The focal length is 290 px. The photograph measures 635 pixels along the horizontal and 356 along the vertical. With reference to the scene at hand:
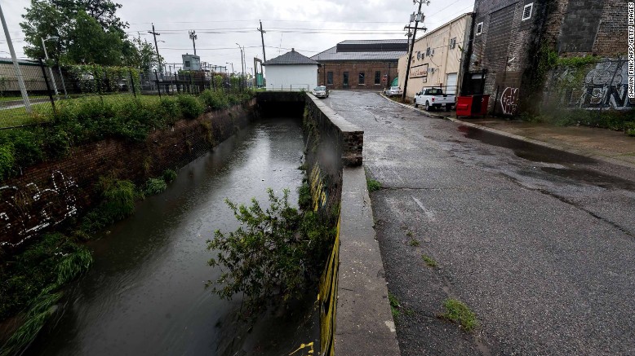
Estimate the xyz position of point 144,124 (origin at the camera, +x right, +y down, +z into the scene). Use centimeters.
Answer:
(-635, -199, 1086)

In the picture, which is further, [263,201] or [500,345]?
[263,201]

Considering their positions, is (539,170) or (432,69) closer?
(539,170)

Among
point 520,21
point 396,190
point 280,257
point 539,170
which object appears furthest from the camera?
point 520,21

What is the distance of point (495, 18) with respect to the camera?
58.3 feet

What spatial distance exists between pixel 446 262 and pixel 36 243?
321 inches

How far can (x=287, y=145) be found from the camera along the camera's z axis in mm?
18456

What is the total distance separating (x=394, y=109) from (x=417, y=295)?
71.4 feet

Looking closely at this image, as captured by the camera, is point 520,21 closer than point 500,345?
No

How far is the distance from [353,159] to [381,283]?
135 inches

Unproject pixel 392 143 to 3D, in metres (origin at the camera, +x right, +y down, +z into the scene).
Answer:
(2.63, -1.21, 10.38)

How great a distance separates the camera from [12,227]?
19.5 feet

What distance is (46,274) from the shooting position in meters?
5.85

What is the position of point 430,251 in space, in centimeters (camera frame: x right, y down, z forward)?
(140, 91, 365)

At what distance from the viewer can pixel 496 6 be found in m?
17.6

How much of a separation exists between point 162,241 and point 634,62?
749 inches

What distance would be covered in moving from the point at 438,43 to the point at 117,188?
26.1m

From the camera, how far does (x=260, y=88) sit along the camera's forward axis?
45.9 meters

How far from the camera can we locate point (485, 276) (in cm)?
316

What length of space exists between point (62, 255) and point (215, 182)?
577cm

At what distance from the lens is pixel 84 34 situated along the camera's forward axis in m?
26.9

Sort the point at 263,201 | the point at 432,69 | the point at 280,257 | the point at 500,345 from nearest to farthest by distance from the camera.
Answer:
1. the point at 500,345
2. the point at 280,257
3. the point at 263,201
4. the point at 432,69

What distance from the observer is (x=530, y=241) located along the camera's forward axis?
3.90 metres
